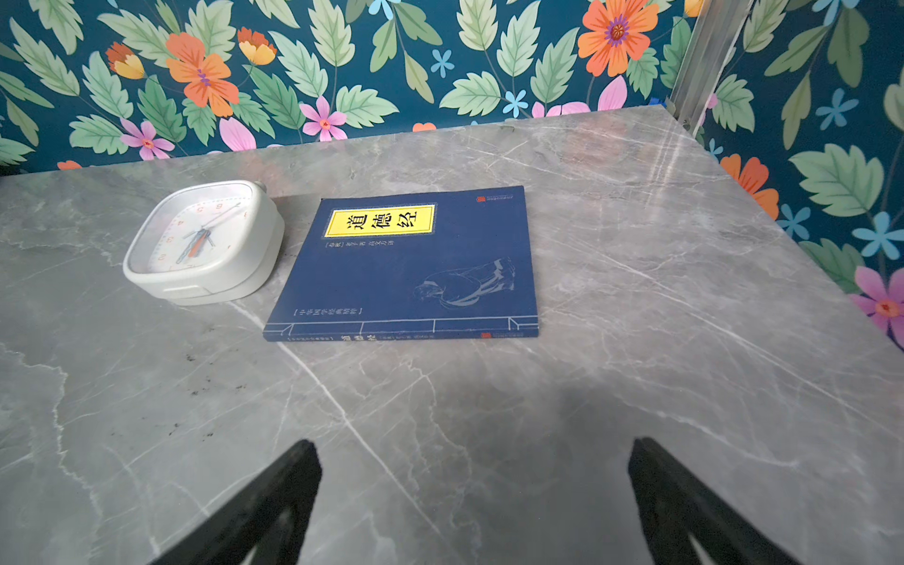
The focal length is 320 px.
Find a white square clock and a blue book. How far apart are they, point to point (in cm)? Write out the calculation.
White square clock: at (202, 252), depth ≈ 22.8 cm
Blue book: at (412, 265), depth ≈ 23.1 cm
Offset across the image ≈ 15.2 cm
Depth offset = 23.1 − 22.8 = 0.3 cm
Total distance = √(offset across the image² + depth offset²) = √(15.2² + 0.3²) = 15.2 cm
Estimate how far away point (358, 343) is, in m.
0.208
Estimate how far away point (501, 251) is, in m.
0.227
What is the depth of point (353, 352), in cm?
20.4
